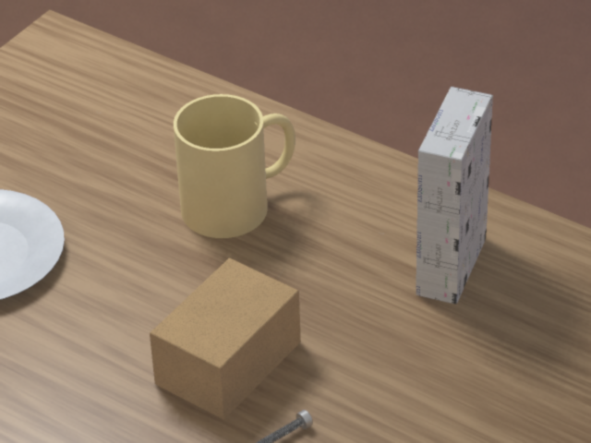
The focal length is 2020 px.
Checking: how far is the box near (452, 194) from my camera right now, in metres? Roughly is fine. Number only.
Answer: 1.7
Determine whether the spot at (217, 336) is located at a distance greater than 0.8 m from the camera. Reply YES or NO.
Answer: YES.
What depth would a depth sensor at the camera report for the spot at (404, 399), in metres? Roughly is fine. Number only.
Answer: 1.7
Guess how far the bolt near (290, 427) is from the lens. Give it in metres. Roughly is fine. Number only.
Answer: 1.7
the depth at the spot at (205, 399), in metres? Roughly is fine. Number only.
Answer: 1.7
